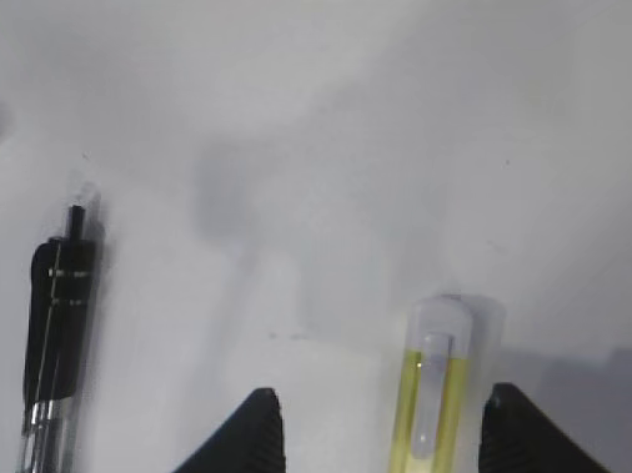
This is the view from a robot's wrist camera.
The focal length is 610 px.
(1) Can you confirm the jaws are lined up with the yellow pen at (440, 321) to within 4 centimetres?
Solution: yep
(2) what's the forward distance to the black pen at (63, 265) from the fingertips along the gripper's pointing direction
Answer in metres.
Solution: 0.050 metres
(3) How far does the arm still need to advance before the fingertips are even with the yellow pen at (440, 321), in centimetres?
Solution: 2.9 centimetres
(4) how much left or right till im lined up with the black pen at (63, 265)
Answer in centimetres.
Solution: 8.1 centimetres left
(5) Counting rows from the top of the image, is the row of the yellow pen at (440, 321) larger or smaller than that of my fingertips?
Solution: smaller
